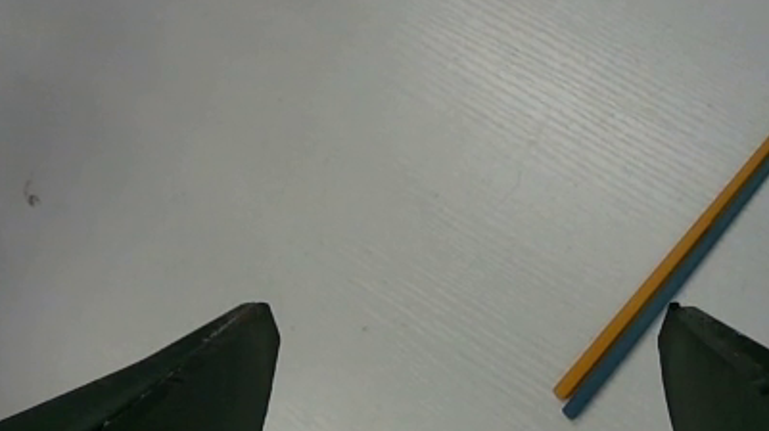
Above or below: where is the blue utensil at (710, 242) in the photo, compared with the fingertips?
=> above
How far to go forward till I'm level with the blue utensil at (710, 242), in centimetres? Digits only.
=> 12.7
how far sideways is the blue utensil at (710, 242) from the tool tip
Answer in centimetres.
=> 10.7 right
